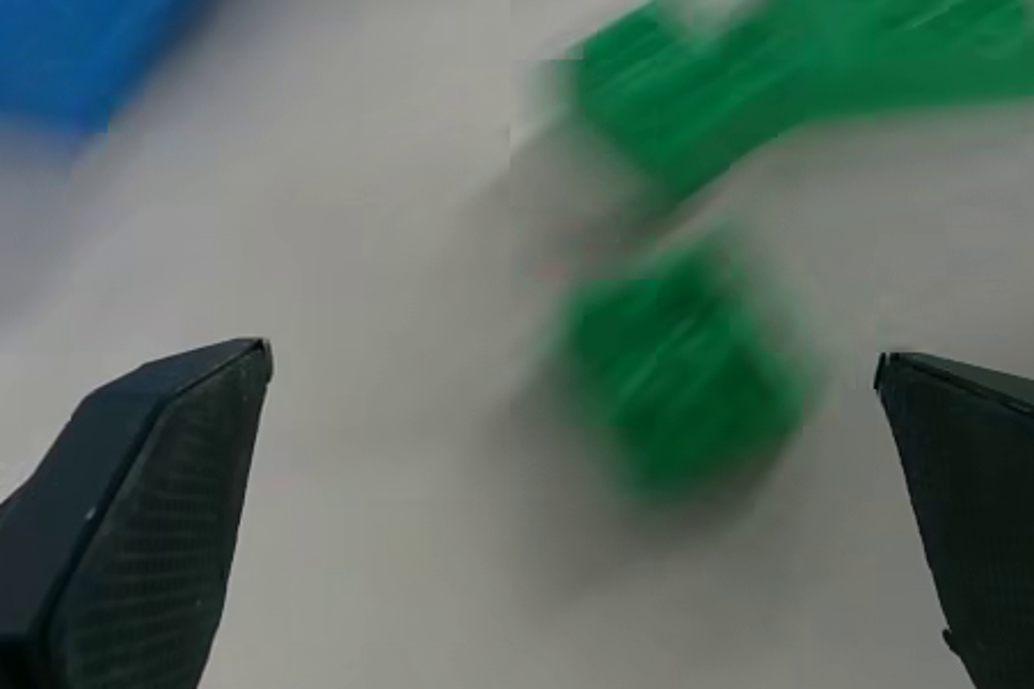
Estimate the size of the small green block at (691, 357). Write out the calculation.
True size ≈ 3.1 cm
Opposite edges: (596, 417), (753, 319)
Size in the image = √((753 - 596)² + (417 - 319)²) = 185 px
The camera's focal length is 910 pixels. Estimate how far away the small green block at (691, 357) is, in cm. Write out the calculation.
Depth = focal length · true size / size in the image = 910 · 3.1 / 185 = 15.2 cm
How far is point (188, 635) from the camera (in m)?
0.077
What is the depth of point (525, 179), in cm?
18.2
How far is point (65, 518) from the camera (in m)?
0.063
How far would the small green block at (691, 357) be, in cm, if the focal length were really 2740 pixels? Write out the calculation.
Depth = focal length · true size / size in the image = 2740 · 3.1 / 185 = 45.9 cm
